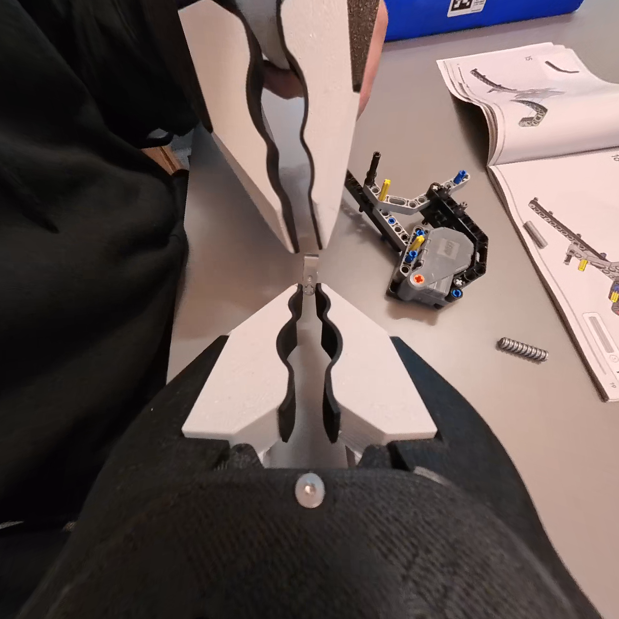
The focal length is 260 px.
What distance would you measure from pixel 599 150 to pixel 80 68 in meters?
0.439

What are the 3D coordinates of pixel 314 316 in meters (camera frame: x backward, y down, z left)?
(-0.194, 0.005, -0.004)

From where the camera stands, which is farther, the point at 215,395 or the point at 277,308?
the point at 277,308

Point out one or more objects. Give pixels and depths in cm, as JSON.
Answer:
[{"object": "connector", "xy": [310, 272], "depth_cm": 14.2}, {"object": "open instruction booklet", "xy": [552, 217], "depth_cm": 20.1}, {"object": "metal spring", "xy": [522, 350], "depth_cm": 16.2}]

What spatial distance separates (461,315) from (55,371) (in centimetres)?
24.8

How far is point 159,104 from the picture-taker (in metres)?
0.229

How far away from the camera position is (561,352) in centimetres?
16.4

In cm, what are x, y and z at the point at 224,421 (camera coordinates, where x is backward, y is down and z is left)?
(-6.6, 2.8, 2.1)

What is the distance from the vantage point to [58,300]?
13.6 centimetres

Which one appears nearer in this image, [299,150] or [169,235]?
[169,235]

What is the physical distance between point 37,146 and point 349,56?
18.5 centimetres

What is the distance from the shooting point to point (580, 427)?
0.483 ft

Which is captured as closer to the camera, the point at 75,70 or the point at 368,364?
the point at 368,364

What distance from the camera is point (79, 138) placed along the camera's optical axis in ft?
0.607

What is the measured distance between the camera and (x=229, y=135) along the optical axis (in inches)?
4.46

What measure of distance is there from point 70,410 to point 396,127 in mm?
351

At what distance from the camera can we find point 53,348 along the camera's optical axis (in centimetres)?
13.6

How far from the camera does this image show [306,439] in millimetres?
161
